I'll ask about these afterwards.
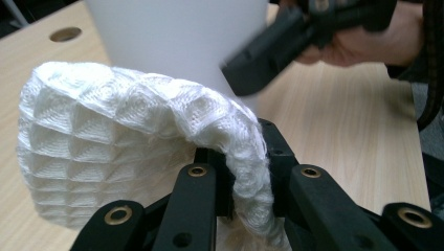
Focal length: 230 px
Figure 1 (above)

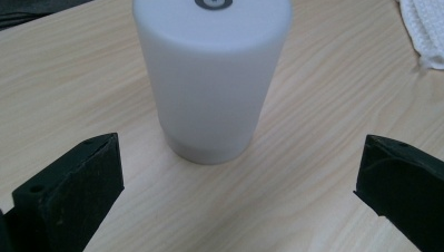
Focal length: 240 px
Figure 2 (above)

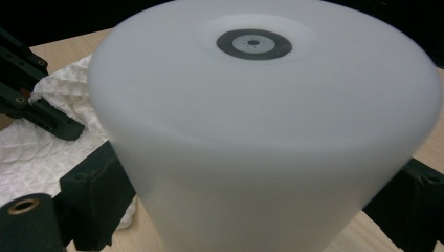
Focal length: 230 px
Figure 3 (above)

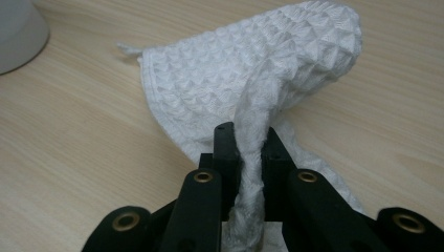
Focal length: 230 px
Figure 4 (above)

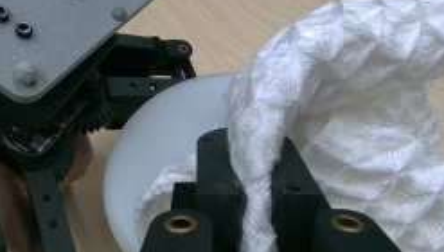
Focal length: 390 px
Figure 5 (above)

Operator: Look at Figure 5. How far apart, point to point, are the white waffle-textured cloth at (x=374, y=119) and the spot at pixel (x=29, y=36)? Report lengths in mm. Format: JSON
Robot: {"result_mm": 104}
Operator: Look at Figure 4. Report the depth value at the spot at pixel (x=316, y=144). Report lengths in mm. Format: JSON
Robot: {"result_mm": 161}
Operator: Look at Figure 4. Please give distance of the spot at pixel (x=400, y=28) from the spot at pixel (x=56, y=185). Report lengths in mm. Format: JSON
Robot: {"result_mm": 320}
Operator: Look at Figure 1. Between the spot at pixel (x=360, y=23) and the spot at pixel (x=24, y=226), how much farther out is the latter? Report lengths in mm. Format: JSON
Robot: {"result_mm": 87}
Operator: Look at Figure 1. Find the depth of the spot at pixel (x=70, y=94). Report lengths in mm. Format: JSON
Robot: {"result_mm": 69}
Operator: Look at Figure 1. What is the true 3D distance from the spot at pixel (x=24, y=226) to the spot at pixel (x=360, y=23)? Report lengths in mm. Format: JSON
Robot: {"result_mm": 264}
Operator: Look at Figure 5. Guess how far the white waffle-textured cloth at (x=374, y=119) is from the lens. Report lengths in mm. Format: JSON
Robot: {"result_mm": 126}
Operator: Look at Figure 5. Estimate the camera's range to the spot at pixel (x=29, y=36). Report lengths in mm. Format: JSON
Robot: {"result_mm": 98}
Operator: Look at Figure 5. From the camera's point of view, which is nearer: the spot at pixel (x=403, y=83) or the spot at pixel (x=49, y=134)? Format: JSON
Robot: {"result": "spot at pixel (x=403, y=83)"}
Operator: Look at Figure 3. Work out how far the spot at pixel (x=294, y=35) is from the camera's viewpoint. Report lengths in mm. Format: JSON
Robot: {"result_mm": 59}
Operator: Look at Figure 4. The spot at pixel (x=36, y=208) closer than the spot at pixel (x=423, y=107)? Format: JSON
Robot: {"result": true}
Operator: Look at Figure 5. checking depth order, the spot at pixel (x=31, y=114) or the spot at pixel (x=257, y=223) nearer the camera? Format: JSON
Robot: {"result": "spot at pixel (x=257, y=223)"}
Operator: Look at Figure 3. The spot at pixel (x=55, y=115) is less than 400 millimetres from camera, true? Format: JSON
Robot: {"result": true}
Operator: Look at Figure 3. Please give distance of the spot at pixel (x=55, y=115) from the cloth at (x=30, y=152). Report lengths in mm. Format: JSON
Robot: {"result_mm": 51}
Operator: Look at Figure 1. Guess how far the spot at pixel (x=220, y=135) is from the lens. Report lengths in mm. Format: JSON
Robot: {"result_mm": 73}
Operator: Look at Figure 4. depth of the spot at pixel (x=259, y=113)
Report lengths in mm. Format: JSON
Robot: {"result_mm": 89}
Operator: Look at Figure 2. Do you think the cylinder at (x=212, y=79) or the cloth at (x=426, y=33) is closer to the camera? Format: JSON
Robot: {"result": "cylinder"}
